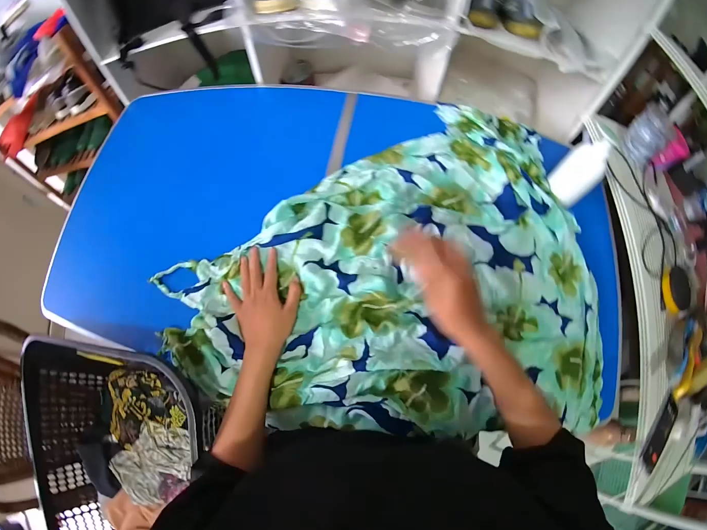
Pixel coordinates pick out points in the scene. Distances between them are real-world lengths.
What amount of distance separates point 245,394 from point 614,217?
0.77m

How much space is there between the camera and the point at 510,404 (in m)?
0.32

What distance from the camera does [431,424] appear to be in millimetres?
376

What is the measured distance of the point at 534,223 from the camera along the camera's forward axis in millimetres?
489

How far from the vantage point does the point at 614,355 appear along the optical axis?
0.43 meters

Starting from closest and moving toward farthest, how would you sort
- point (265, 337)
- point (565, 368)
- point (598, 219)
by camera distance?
point (265, 337) < point (565, 368) < point (598, 219)

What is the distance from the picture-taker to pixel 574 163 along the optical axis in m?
0.46

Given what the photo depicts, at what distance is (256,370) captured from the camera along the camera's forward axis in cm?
35.7

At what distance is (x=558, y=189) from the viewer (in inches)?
20.09

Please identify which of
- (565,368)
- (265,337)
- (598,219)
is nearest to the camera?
(265,337)

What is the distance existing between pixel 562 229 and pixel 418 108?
14.59 inches

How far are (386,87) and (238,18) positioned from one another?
536mm

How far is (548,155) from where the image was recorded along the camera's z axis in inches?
21.51

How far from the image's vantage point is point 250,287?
427 mm

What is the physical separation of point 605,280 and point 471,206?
1.080ft

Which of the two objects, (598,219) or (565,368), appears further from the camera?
(598,219)

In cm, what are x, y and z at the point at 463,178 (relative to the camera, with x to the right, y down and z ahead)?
(19.4, -15.4, 51.3)

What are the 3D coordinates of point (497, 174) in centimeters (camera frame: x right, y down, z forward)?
(26.4, -16.8, 51.5)

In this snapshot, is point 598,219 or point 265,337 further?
point 598,219

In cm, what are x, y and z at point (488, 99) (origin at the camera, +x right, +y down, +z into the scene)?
(40.4, -50.0, 78.1)

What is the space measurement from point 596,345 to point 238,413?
577 millimetres

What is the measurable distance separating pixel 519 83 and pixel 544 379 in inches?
33.53
